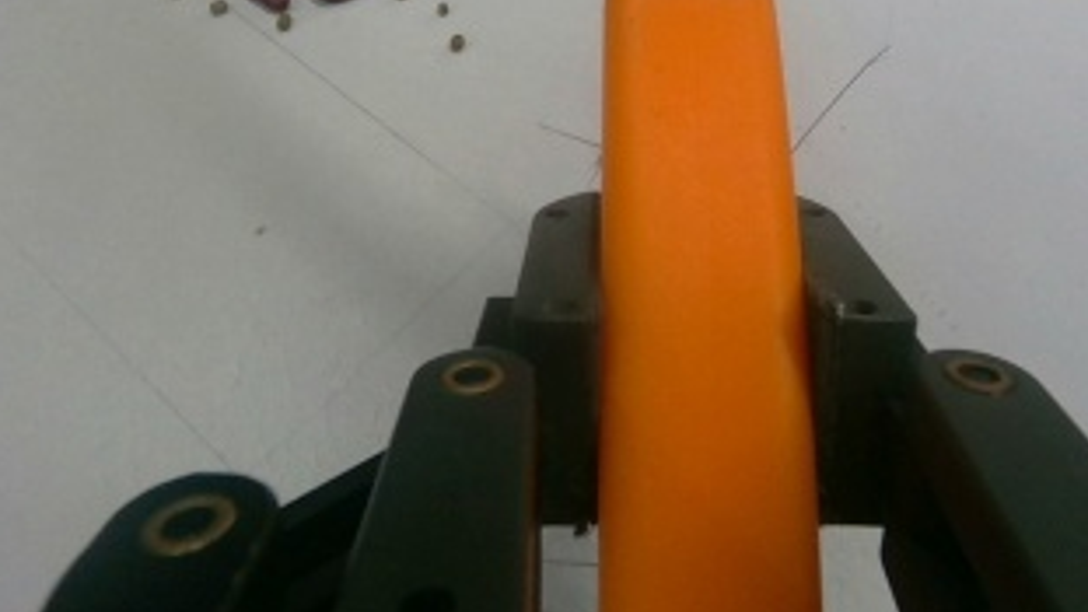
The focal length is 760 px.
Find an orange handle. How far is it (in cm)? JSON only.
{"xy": [708, 494], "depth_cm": 7.6}
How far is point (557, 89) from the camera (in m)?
0.243
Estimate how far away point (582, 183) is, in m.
0.225
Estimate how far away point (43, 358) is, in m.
0.185
